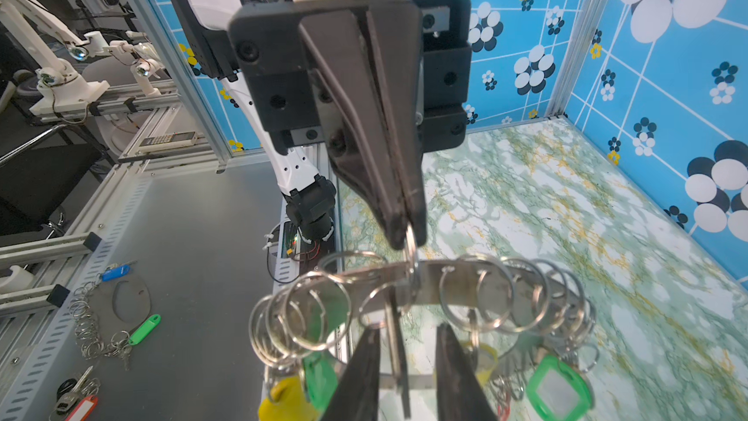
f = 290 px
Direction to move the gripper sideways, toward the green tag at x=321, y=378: left.
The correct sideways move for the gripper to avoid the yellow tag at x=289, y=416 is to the right.
